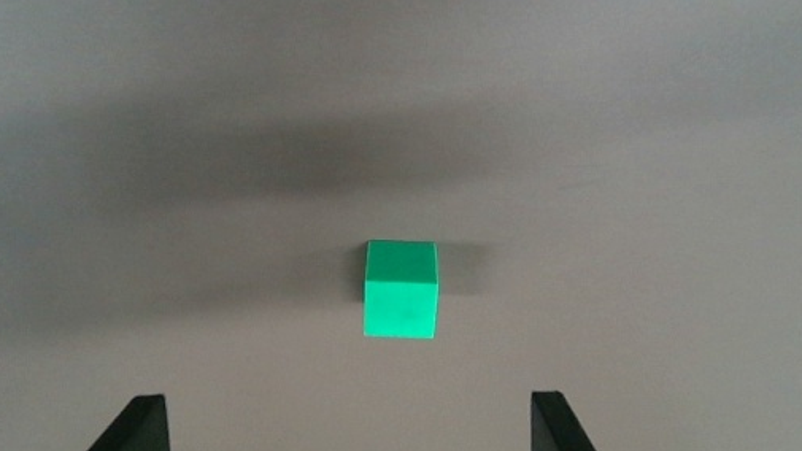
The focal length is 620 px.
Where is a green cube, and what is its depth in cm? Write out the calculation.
Pixel: (404, 283)
Edges: (399, 337), (403, 242)
Apparent span = √((403 - 399)² + (337 - 242)²) = 95 px
Physical span ≈ 4.9 cm
Distance = focal length × physical span / apparent span = 620 × 4.9 / 95 = 32.0 cm
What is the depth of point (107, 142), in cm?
30.5
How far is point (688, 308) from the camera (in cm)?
34.4
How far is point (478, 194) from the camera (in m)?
0.31
